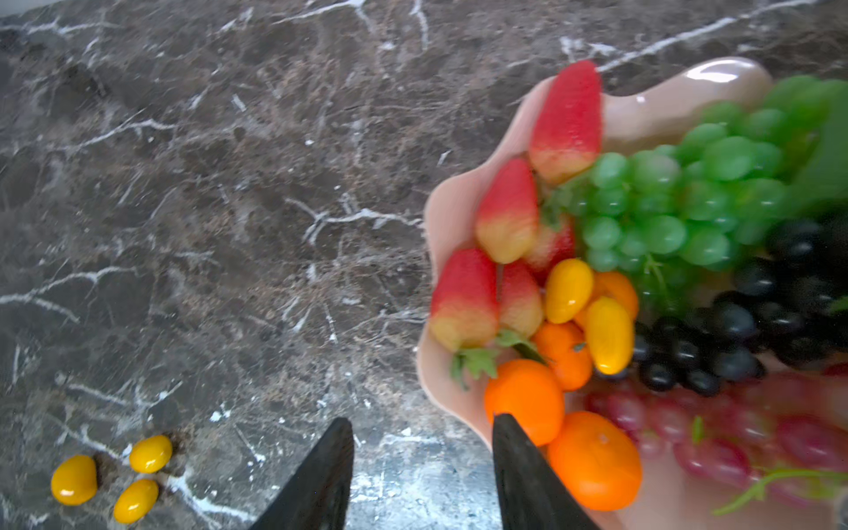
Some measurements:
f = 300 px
With depth measured from the camera, does `depth(the yellow oval fruit seen at (569,280)) > depth(the small yellow-orange oval plastic fruit seen at (75,475))` hold?

no

Pulling the small yellow-orange oval plastic fruit seen at (75,475) to centre it in the picture: is the leading edge its right or left side?

right

If the round orange seen at (525,392) were moved to exactly where the small yellow-orange oval plastic fruit seen at (75,475) is, would it look smaller in the photo?

yes

Copying the photo's arrangement of the small yellow-orange oval plastic fruit seen at (75,475) and the yellow oval fruit seen at (569,280) onto a shelf, which side would the small yellow-orange oval plastic fruit seen at (75,475) occupy, right or left?

left

